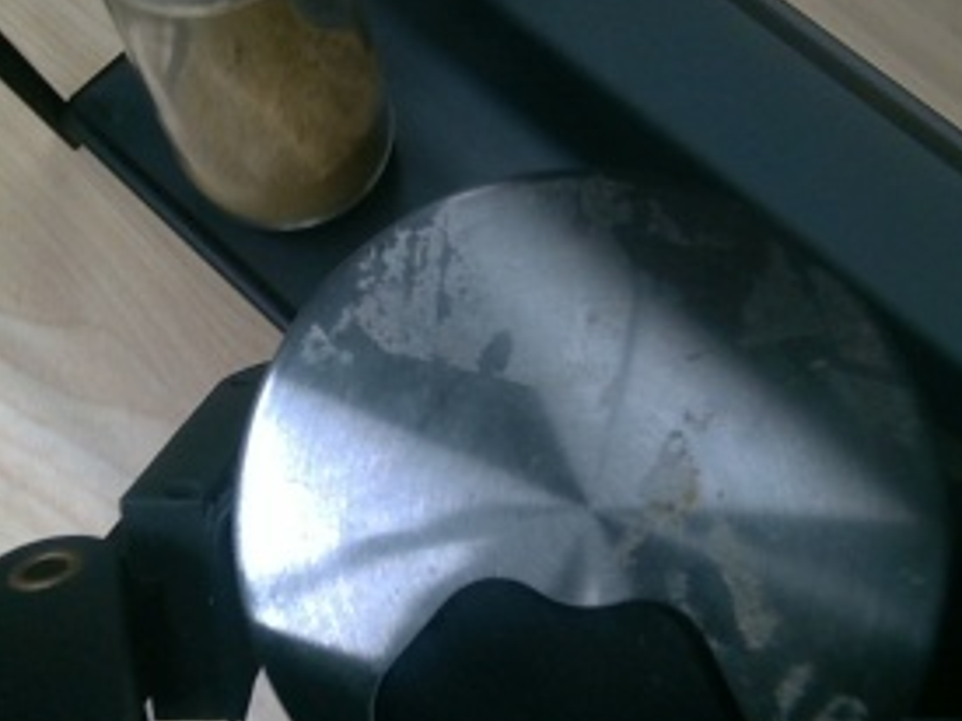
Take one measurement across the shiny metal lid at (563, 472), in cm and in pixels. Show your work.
Real size ~ 6.5 cm
Edge pixels: (243, 472), (932, 472)
Apparent size = 932 - 243 = 689 px
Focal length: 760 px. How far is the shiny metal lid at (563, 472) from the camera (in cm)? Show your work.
Depth = focal length * real size / apparent size = 760 * 6.5 / 689 = 7.2 cm
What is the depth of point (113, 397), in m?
0.271
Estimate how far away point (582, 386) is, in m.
0.073
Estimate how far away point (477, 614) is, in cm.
6.9
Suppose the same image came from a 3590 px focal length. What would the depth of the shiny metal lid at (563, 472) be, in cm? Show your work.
Depth = focal length * real size / apparent size = 3590 * 6.5 / 689 = 33.9 cm
